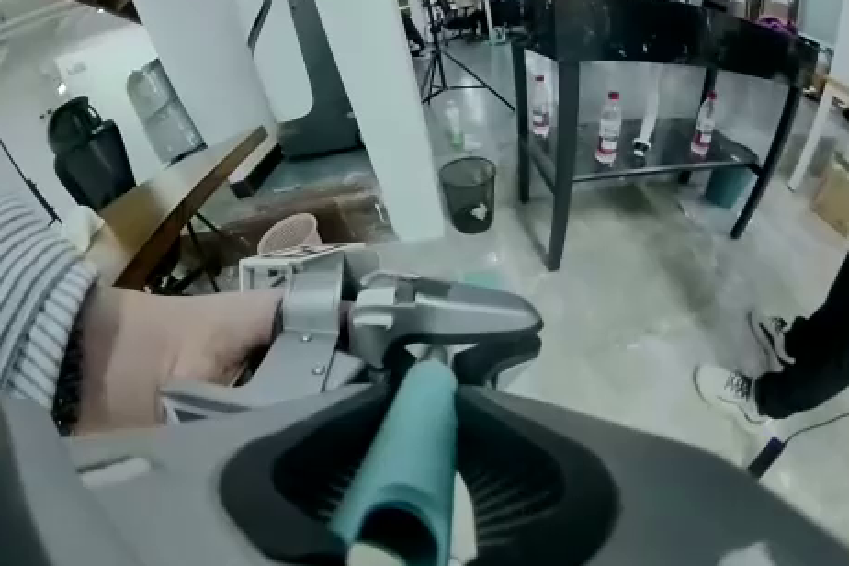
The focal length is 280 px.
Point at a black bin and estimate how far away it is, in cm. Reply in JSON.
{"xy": [467, 192], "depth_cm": 110.1}
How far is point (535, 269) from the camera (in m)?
1.035
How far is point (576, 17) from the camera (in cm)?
43.0
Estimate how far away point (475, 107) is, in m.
1.412
